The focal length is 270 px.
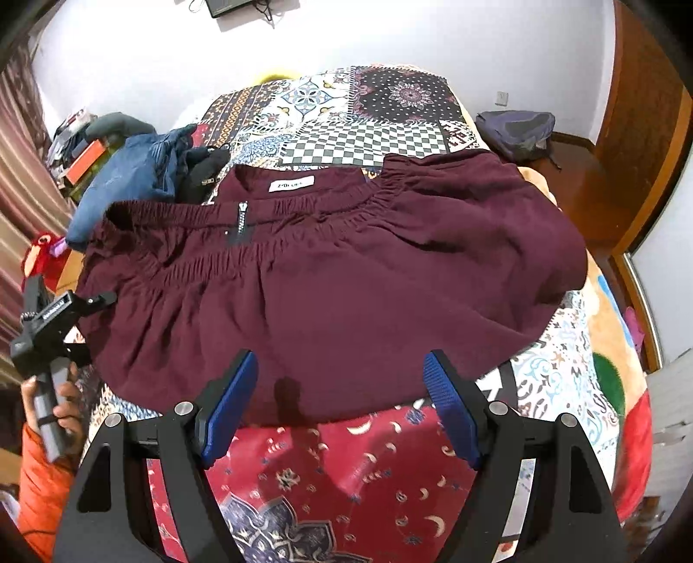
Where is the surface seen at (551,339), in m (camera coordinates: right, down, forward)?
(0.136, 0.033, 0.126)

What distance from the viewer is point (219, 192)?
29.2 centimetres

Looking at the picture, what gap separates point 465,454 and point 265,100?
2.354 feet

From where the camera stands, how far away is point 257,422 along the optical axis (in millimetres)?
140

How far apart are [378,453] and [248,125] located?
1.991 ft

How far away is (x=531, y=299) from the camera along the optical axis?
0.439ft

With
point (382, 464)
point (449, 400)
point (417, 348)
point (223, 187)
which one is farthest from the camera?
point (223, 187)

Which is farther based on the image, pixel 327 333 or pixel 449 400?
pixel 327 333

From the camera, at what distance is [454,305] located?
144 millimetres

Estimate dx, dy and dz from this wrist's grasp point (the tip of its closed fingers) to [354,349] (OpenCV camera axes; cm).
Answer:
(0.9, 0.0, 2.2)

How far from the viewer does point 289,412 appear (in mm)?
138

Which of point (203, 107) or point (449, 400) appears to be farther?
point (203, 107)

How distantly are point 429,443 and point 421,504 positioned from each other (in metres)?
0.03

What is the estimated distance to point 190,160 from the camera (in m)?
0.35

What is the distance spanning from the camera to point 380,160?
1.167ft

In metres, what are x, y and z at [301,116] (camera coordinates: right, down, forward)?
(-0.078, -0.369, 0.487)

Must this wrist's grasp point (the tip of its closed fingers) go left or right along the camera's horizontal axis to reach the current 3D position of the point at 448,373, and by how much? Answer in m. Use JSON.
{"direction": "right", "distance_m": 0.039}

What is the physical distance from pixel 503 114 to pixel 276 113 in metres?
1.21

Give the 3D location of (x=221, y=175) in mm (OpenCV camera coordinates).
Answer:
(-193, -185, 383)

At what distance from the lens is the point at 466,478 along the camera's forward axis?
9.2 cm

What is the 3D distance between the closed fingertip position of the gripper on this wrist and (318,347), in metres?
0.03

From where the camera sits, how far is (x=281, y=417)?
0.14 meters

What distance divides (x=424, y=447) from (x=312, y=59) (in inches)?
58.61

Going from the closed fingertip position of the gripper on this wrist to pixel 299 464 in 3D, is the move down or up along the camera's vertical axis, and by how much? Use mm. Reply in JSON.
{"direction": "down", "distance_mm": 60}

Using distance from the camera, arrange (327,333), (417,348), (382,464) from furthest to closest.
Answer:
(327,333), (417,348), (382,464)

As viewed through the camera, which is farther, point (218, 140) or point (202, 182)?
point (218, 140)

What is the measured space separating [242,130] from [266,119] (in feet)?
0.19
